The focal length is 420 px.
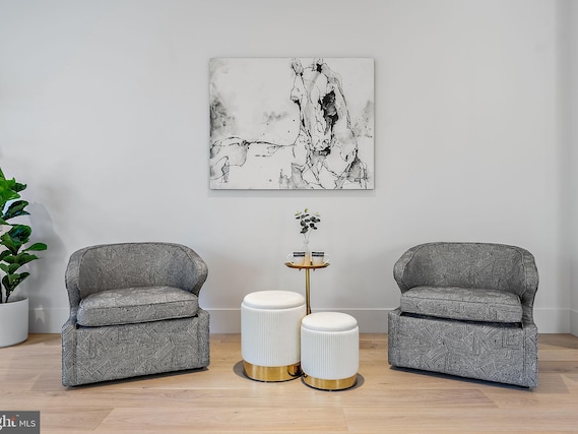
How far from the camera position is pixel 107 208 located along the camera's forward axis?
345cm

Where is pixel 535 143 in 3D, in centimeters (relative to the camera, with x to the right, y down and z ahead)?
(198, -59, 338)

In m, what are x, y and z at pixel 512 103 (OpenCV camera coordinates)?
(1.80, -0.92, 3.39)

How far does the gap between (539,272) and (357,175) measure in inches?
65.8

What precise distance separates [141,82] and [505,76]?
9.60 feet

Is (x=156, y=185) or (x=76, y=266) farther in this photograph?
(x=156, y=185)

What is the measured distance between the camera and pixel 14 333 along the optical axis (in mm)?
3109

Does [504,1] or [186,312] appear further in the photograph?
[504,1]

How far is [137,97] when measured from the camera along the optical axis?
135 inches

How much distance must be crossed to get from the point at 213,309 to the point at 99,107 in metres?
1.87

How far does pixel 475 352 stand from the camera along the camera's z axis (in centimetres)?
238

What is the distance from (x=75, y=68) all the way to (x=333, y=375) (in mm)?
3052

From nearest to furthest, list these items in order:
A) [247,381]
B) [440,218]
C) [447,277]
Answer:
[247,381]
[447,277]
[440,218]

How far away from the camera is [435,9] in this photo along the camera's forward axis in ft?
11.1

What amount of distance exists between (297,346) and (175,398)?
2.33 ft

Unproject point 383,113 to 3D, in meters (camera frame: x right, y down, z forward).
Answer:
(0.76, -0.84, 3.42)

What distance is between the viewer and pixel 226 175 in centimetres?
341

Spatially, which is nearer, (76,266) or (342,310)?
(76,266)

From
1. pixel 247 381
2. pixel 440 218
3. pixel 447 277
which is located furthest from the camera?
pixel 440 218

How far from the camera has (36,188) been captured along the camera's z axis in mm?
3439

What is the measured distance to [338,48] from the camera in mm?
3415

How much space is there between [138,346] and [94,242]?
134cm

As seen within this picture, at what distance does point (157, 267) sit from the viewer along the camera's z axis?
118 inches
